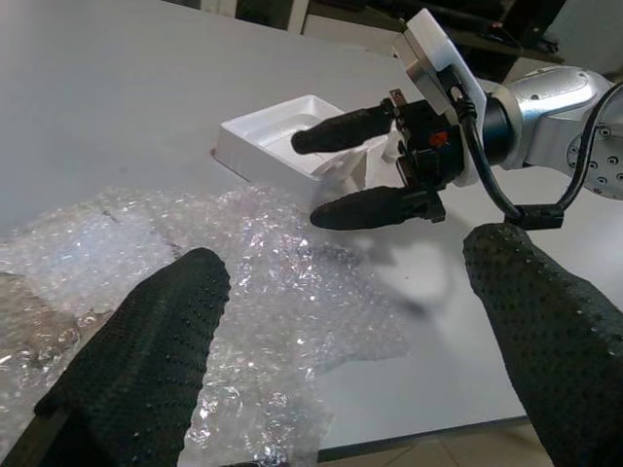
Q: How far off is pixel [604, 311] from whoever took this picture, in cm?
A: 6.5 cm.
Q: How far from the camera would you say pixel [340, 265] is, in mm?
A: 267 mm.
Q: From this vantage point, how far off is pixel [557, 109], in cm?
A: 25.3 cm.
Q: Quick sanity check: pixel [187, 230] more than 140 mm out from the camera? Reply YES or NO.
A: YES.
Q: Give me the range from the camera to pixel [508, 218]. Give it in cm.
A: 22.7 cm.
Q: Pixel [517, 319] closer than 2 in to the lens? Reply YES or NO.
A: NO.
